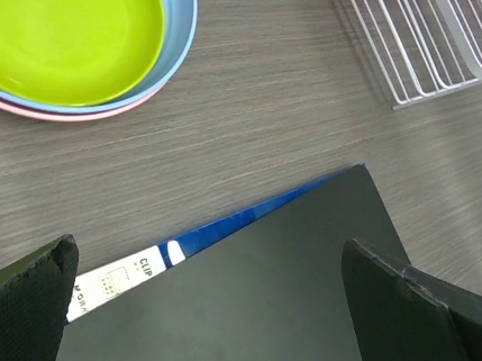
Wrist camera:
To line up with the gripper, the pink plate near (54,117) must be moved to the right in this image.
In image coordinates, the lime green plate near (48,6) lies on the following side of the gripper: left.
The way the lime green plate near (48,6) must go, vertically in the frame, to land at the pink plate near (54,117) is down.
